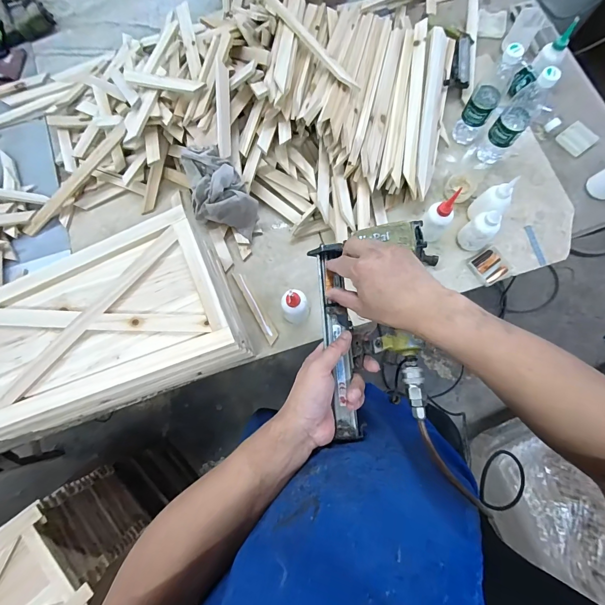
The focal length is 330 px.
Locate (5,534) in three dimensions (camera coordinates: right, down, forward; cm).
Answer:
(-59.7, 46.6, 65.4)

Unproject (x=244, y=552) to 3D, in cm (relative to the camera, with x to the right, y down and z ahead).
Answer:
(-5.7, 24.4, 31.7)

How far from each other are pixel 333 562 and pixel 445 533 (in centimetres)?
9.1

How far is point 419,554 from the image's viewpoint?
23.4 cm

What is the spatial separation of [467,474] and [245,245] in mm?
622

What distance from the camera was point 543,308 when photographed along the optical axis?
4.513 ft

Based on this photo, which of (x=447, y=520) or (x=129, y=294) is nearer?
(x=447, y=520)

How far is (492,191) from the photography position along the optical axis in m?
0.691

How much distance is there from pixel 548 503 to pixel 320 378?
0.975 meters

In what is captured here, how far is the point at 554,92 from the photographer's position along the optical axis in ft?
2.672

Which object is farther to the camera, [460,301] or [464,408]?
[464,408]

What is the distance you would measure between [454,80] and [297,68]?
0.401m

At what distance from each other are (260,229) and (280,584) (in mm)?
670

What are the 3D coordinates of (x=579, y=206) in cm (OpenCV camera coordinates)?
(66.7, -23.1, 78.4)

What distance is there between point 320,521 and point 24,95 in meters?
1.197

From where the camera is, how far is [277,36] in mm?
750

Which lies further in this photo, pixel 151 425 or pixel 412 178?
pixel 151 425

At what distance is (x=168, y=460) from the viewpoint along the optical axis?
4.040 feet

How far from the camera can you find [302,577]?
0.855ft

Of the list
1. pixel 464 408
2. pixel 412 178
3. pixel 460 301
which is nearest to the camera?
pixel 460 301

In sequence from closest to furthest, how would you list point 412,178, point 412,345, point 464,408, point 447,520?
1. point 447,520
2. point 412,345
3. point 412,178
4. point 464,408

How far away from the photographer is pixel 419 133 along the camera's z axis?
743mm

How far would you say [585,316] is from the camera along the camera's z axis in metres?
1.363
